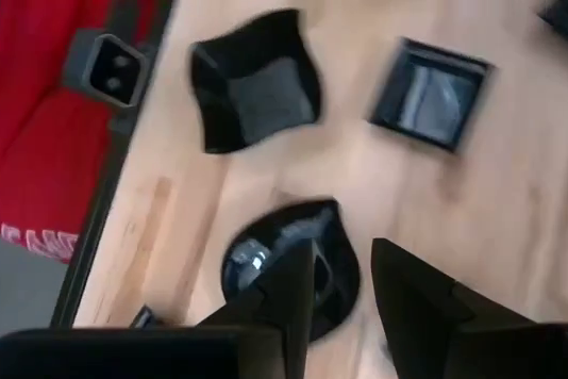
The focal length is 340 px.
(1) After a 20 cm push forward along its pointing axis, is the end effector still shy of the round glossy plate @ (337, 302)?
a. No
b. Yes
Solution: a.
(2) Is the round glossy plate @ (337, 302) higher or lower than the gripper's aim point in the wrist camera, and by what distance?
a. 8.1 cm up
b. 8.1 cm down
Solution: b.
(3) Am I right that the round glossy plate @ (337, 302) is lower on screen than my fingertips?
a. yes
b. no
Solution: a.
